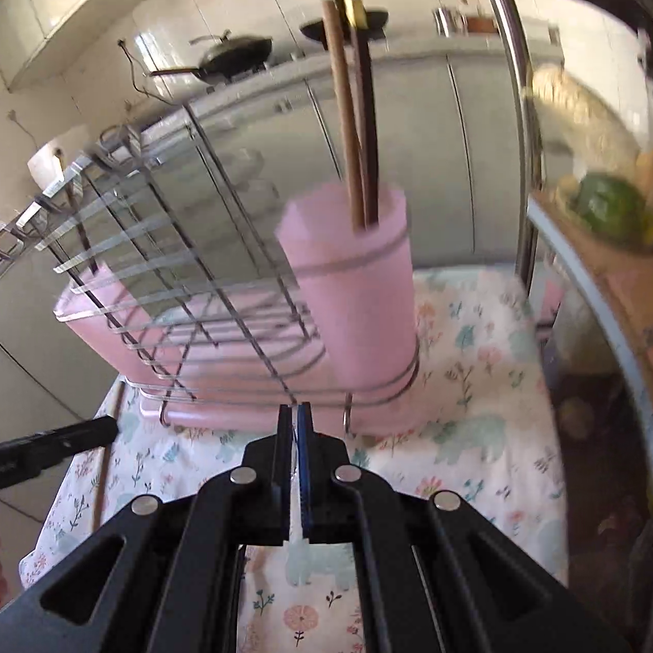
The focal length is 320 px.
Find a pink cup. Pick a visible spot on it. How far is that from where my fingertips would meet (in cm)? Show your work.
Where the fingertips would meet: pixel (298, 421), depth ≈ 12.9 cm
Pink cup: pixel (352, 278), depth ≈ 12.8 cm
Ahead = object depth - fingertip depth = 12.8 - 12.9 = -0.1 cm
Right of the fingertips ≈ 2.2 cm
Down from the fingertips ≈ -5.9 cm
Distance = √(ahead² + right² + down²) = √((-0.1)² + 2.2² + (-5.9)²) = 6.3 cm
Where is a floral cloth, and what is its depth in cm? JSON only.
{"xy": [487, 442], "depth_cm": 18.7}
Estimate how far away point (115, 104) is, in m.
1.144
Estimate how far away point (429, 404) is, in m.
0.228
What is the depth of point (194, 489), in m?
0.243
